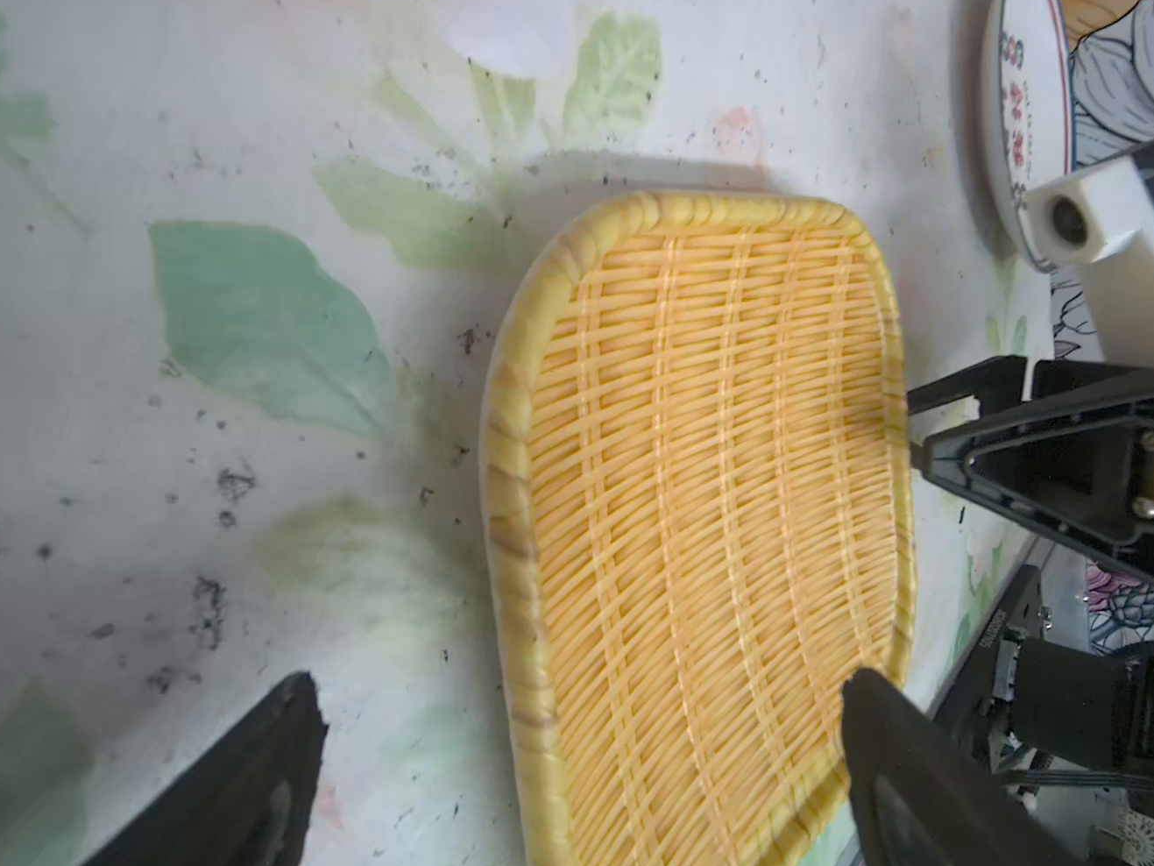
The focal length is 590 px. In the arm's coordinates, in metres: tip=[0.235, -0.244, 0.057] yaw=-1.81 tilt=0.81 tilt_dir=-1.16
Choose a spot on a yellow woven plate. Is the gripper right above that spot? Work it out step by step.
Yellow woven plate: pixel (697, 455)
Going straight down, the gripper lands at: (440, 606)
Offset right in the picture ≈ 0.083 m
Offset up in the picture ≈ 0.025 m
Picture right, in the arm's axes = (cos(yaw), sin(yaw)) = (cos(-1.81), sin(-1.81)) = (-0.237, -0.972)
Picture up, in the arm's axes = (-sin(yaw), cos(yaw)) = (0.972, -0.237)
Move = offset right · picture right + offset up · picture up = 0.083 · (-0.237, -0.972) + 0.025 · (0.972, -0.237) = (0.005, -0.087) m
New position = tip + move = (0.235, -0.244) + (0.005, -0.087) = (0.240, -0.331) m
Distance to move = √(0.005² + (-0.087)²) = 0.087 m
Lined up (within 0.02 m)? 0.087 ≥ 0.02, so no
